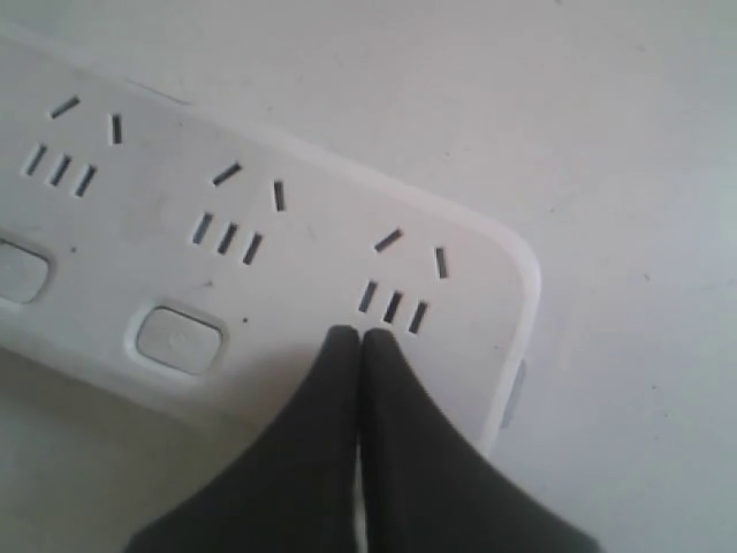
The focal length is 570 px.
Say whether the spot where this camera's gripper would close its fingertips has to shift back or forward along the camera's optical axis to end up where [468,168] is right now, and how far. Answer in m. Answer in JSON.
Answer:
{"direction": "forward", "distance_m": 0.047}

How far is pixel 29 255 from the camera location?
4.31 inches

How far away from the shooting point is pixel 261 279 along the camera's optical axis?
0.372 ft

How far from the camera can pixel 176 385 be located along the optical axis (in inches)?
4.19

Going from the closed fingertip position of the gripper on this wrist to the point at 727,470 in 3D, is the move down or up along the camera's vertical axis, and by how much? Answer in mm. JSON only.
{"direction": "down", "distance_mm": 27}

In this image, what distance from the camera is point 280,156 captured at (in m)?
0.12

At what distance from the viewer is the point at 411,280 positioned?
11.8 centimetres

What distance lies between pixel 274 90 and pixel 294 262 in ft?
0.23

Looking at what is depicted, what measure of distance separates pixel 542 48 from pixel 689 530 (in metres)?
0.14

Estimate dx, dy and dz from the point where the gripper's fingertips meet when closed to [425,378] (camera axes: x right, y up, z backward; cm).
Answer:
(1.2, 0.7, 0.6)

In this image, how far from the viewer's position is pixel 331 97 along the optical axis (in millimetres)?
167

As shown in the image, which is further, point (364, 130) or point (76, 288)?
point (364, 130)

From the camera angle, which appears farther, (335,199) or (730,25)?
(730,25)

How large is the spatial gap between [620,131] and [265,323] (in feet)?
0.43

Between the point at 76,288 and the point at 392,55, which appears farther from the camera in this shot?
the point at 392,55

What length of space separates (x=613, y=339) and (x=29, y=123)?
151 mm

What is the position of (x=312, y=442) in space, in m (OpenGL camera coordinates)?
(-0.008, -0.027, -0.082)

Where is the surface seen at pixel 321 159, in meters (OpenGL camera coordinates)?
(-0.010, 0.020, -0.121)

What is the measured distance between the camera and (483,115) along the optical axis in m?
0.17

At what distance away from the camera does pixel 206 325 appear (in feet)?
0.36

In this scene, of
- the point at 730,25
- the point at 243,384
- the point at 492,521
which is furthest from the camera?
the point at 730,25

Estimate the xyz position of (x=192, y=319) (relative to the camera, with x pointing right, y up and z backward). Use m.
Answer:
(-0.034, -0.013, -0.110)

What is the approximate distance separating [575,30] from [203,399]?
6.37 inches

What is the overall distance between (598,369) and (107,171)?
0.13 m

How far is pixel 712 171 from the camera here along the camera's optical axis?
17.6 centimetres

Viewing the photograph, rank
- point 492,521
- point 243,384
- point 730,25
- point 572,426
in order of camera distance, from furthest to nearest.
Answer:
1. point 730,25
2. point 572,426
3. point 243,384
4. point 492,521

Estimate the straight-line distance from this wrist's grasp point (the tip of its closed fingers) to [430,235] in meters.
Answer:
0.04
